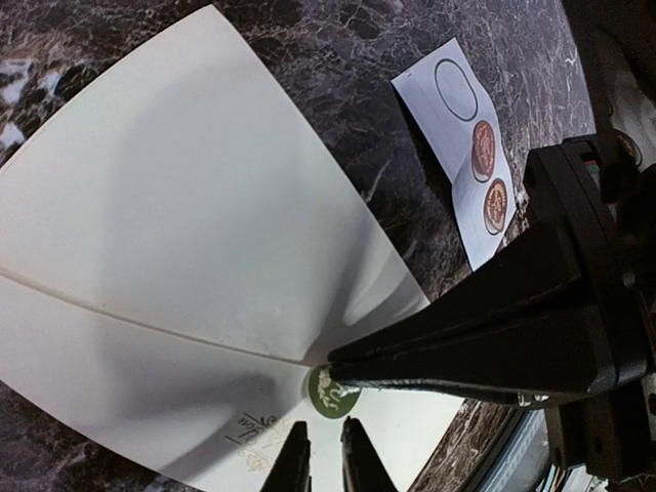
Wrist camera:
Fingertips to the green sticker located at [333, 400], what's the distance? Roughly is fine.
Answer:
3 cm
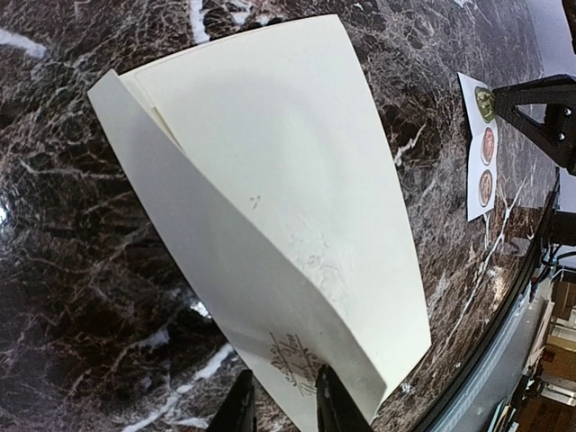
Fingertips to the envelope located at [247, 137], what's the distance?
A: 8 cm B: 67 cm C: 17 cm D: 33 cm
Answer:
A
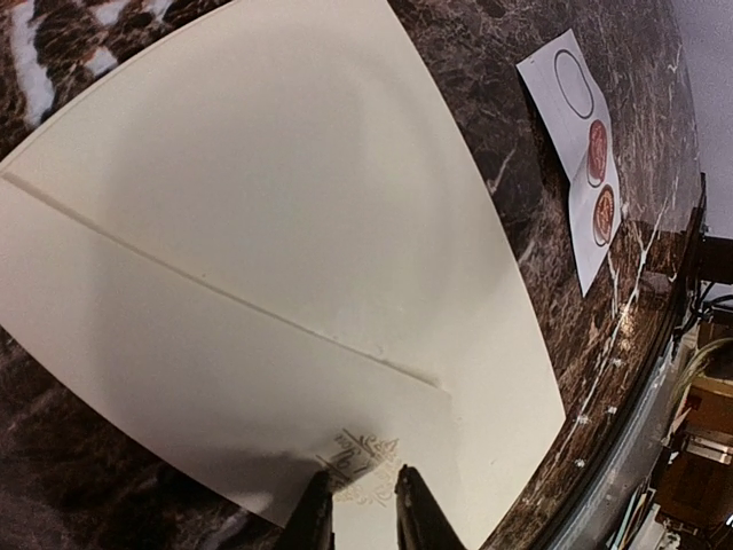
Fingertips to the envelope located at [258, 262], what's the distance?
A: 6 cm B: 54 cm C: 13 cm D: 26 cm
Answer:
A
